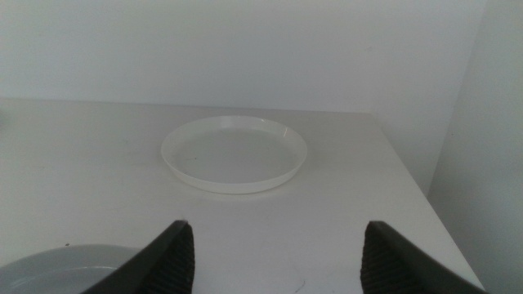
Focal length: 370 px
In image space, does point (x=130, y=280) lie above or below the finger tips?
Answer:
Below.
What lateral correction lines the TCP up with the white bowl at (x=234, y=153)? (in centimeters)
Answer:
Left 4.2 centimetres.
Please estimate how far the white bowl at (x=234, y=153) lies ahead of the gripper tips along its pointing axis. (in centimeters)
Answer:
36.4 centimetres.
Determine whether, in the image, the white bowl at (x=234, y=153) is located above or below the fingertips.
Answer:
Above.
